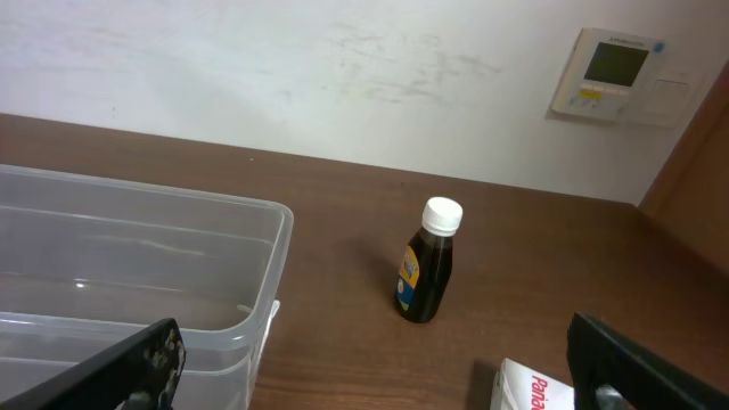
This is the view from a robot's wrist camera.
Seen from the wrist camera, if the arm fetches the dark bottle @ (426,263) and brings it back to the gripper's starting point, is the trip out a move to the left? no
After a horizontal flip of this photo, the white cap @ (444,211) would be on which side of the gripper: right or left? left
